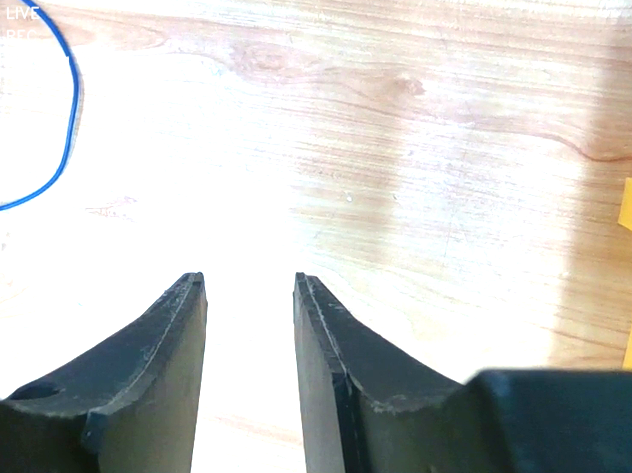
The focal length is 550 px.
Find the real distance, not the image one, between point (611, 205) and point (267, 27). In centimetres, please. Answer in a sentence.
The direct distance between point (611, 205) and point (267, 27) works out to 12.2cm.
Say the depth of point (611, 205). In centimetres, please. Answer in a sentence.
From where the picture was taken, point (611, 205) is about 18.1cm away.
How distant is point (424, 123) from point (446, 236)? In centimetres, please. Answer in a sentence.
The estimated distance from point (424, 123) to point (446, 236) is 3.8cm.
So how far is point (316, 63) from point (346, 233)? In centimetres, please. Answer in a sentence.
The distance separating point (316, 63) and point (346, 233) is roughly 5.8cm.
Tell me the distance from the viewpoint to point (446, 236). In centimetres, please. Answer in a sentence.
The z-distance from the camera to point (446, 236) is 18.9cm.
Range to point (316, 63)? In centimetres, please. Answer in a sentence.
Point (316, 63) lies at roughly 17.9cm from the camera.
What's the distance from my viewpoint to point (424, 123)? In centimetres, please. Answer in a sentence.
The depth at point (424, 123) is 18.0cm.
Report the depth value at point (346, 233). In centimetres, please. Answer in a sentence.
In camera coordinates, point (346, 233) has a depth of 19.2cm.
